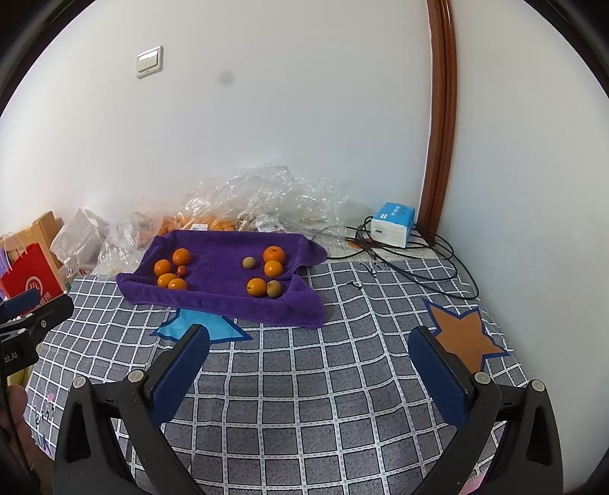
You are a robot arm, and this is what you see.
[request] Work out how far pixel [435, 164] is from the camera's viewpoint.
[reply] Around 54.9 centimetres.
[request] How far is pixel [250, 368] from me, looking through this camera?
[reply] Approximately 27.8 centimetres.
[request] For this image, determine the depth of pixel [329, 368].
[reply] Around 28.1 centimetres.
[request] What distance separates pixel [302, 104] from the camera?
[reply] Pixel [302, 104] sits about 49.4 centimetres away.
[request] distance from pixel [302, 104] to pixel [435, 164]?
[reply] Just about 39.4 centimetres.
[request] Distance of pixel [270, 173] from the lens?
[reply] 57.6 centimetres.
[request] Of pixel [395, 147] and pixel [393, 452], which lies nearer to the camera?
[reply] It's pixel [393, 452].
